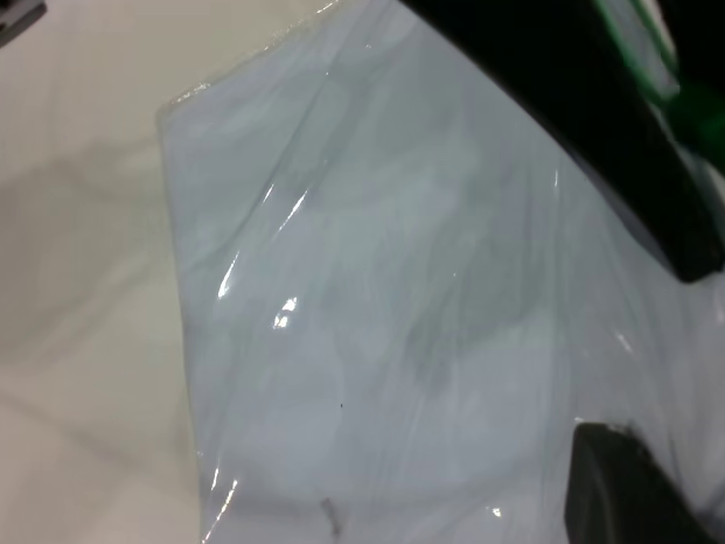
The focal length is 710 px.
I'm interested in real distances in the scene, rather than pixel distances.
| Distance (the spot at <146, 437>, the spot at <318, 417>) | 7.8 cm. |
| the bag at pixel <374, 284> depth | 26.9 cm. |
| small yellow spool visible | NO. |
